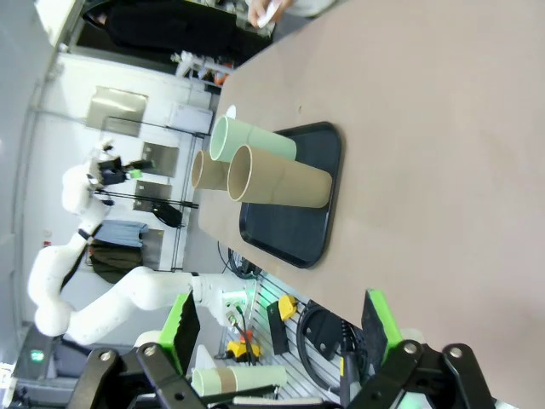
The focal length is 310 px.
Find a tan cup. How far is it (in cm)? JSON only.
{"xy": [266, 178], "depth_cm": 42.9}
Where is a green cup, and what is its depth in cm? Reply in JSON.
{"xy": [232, 134], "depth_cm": 52.7}
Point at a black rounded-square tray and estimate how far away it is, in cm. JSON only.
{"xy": [292, 233], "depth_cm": 59.5}
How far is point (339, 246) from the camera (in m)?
0.479
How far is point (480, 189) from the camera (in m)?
0.289
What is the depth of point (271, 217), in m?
0.672
